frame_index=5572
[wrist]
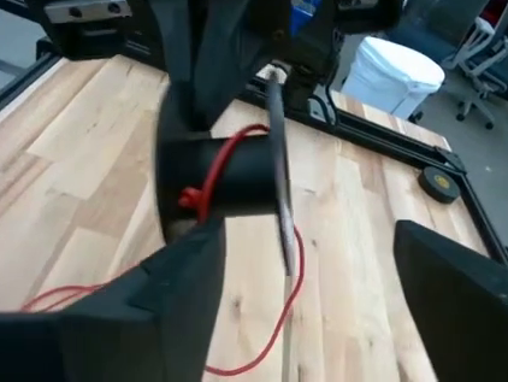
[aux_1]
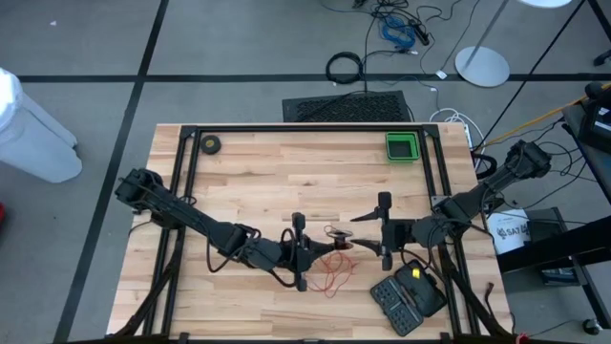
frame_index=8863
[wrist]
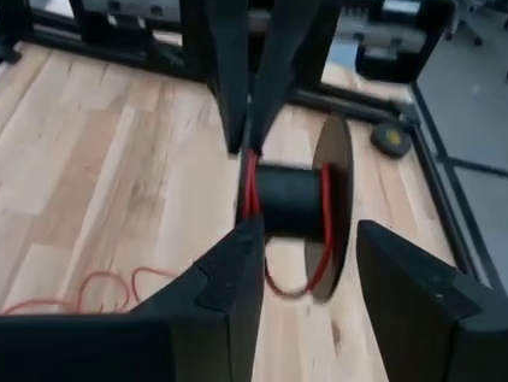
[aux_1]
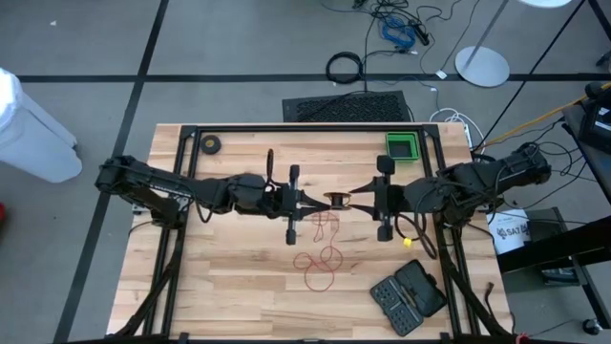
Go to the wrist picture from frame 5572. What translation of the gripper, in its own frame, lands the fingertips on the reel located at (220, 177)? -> Should be 27mm to the left, 12mm up and 12mm forward.
